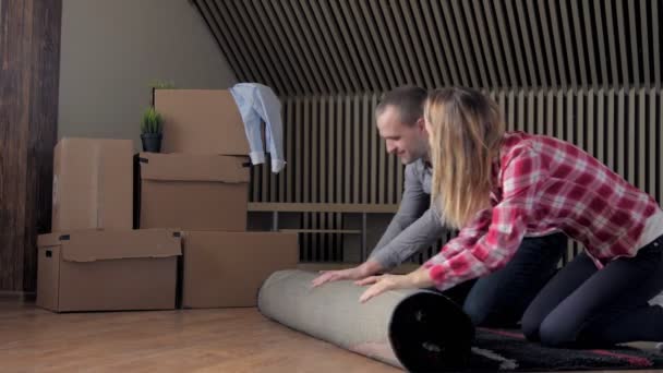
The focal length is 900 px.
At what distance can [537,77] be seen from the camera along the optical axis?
6.02 metres

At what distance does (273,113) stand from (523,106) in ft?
7.35

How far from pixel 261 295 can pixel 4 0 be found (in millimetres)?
2154

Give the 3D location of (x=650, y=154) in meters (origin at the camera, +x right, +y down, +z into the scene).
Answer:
(2.04, -0.21, 5.75)

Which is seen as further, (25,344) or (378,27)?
(378,27)

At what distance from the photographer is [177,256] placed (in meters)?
4.27

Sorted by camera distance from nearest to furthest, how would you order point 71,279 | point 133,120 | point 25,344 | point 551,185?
point 551,185 < point 25,344 < point 71,279 < point 133,120

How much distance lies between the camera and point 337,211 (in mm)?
5758

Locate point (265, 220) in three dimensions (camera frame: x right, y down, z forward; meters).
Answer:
(-0.46, 0.24, 6.26)

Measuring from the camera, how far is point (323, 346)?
2.77 meters

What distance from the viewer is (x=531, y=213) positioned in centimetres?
221

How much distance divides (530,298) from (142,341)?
4.66ft

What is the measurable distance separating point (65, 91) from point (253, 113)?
118 cm

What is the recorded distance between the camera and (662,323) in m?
2.67

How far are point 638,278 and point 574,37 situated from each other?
341 centimetres

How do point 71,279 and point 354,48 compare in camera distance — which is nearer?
point 71,279

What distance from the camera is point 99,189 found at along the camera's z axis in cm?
411

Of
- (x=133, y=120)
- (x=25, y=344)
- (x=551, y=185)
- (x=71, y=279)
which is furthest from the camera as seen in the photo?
(x=133, y=120)

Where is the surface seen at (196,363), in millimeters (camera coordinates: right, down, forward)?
(-352, 463, 2344)

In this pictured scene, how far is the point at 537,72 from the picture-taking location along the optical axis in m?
5.98

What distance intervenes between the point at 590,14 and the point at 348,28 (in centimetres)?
160

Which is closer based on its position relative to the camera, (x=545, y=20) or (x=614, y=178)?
(x=614, y=178)

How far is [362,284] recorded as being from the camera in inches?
102
